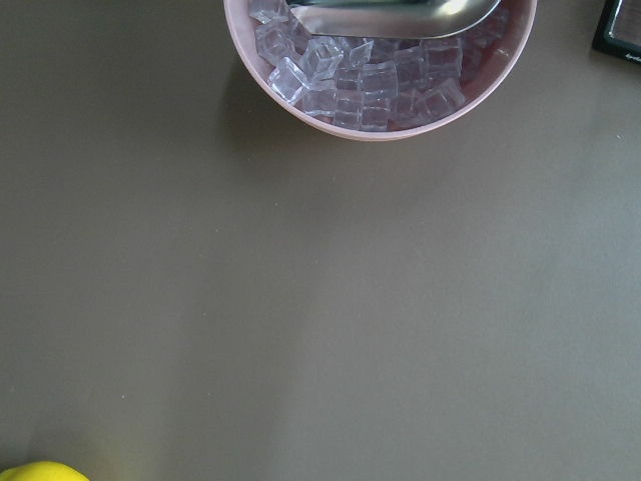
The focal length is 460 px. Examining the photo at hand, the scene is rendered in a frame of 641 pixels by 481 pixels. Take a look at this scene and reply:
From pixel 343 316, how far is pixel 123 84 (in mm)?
269

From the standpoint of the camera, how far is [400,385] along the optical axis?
1.244ft

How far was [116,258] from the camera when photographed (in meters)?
0.387

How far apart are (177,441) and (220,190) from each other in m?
0.210

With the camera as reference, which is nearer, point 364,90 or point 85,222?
point 364,90

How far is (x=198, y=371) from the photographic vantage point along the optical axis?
38.3 centimetres

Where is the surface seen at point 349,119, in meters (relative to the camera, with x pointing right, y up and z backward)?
(0.020, 0.087, -0.339)

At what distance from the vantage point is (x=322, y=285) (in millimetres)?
383

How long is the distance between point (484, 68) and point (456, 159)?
81 millimetres

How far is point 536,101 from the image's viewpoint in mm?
386

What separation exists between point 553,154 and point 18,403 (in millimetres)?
490

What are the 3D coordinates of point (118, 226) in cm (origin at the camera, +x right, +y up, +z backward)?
(-17.0, 1.0, -38.8)

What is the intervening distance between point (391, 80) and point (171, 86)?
0.185 metres

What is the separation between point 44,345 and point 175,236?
0.142m

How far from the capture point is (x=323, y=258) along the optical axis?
38.4 cm

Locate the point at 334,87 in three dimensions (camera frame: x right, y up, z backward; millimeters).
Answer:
(9, 112, -341)

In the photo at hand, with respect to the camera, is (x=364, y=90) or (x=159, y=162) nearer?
(x=364, y=90)

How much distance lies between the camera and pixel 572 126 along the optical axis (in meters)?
0.384

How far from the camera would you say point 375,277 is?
38.3 cm

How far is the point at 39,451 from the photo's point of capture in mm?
382
